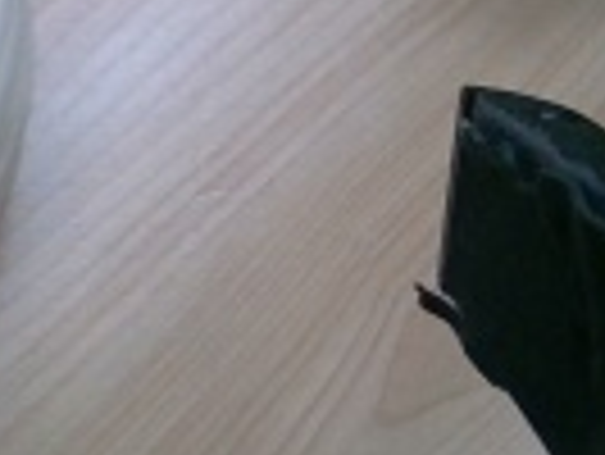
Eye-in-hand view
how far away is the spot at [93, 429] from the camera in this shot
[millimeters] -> Somewhere near 188 millimeters.
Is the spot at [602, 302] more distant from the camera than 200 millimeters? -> No.
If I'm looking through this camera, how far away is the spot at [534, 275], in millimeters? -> Looks like 93 millimeters.
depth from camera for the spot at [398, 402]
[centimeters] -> It's about 21.3 centimeters away.
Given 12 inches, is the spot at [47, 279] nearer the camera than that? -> Yes.
